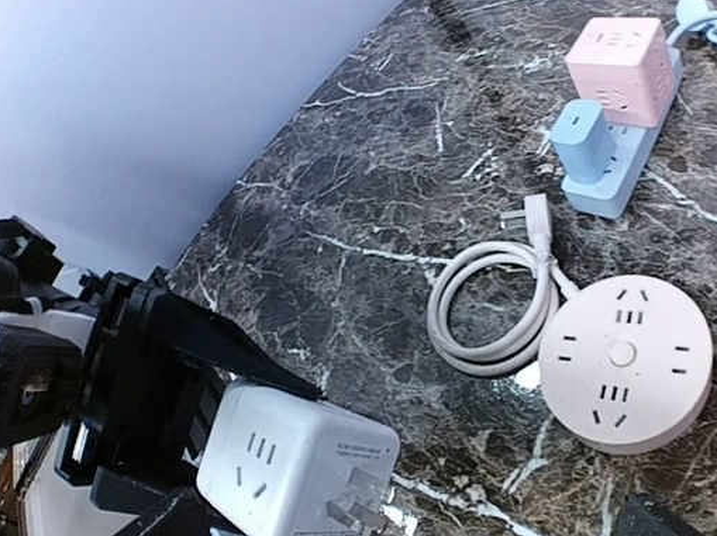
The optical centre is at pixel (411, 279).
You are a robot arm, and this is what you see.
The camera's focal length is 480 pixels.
Please report the offset of the blue power strip from the fingertips as a signed x, y, z triple in inches along the camera axes x right, y forward, z up. (5.2, 8.4, 5.4)
